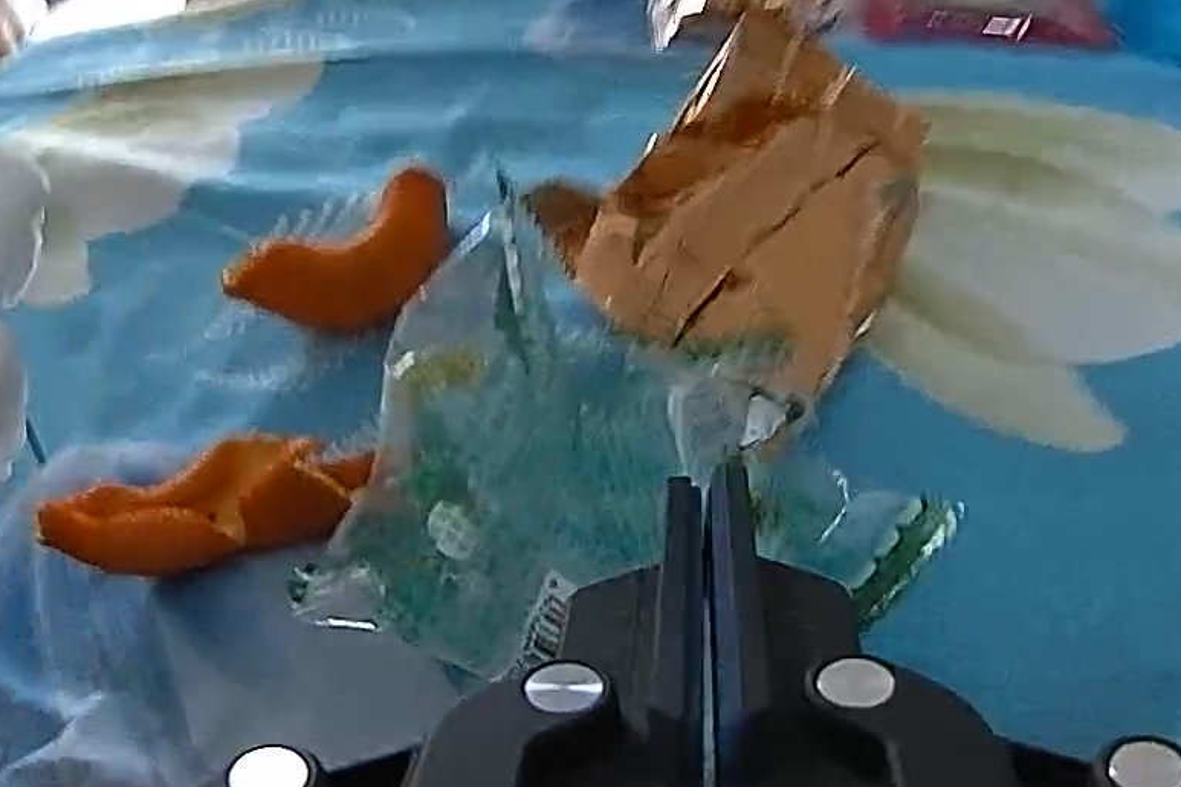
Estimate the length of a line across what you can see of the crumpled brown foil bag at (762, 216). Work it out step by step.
Actual size ≈ 6.1 cm
Edges: (655, 137), (880, 303)
Apparent size = sqrt((880 - 655)^2 + (303 - 137)^2) = 280 px
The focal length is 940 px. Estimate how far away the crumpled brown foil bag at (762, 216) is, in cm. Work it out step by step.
Distance from the camera = focal length * actual size / apparent size = 940 * 6.1 / 280 = 20.5 cm
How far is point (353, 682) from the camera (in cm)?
14.4
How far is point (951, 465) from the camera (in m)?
0.166
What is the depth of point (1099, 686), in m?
0.128
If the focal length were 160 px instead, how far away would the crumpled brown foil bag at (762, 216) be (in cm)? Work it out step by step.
Distance from the camera = focal length * actual size / apparent size = 160 * 6.1 / 280 = 3.5 cm
